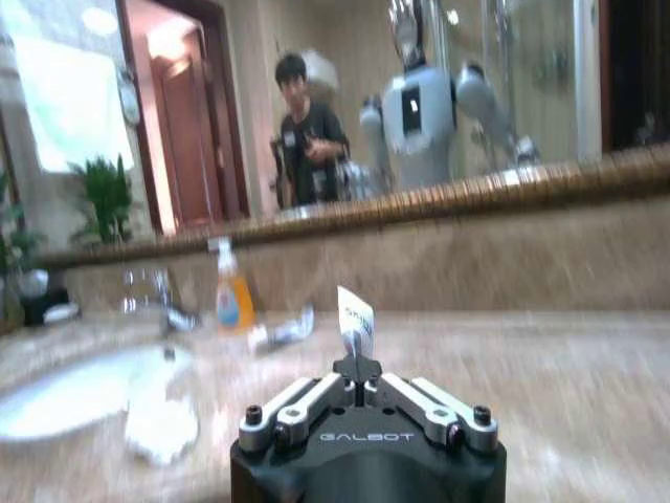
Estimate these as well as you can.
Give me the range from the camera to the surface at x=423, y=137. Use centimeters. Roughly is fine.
131
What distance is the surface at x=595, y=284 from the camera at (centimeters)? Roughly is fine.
51
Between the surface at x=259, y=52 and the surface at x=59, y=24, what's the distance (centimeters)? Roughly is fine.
122
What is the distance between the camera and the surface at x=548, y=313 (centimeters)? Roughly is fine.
54
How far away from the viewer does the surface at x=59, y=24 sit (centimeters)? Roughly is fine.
155
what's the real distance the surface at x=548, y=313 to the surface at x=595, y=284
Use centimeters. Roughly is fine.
7
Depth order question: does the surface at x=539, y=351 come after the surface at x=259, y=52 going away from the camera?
no
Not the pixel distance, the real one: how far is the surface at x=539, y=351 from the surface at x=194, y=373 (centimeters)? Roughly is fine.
55
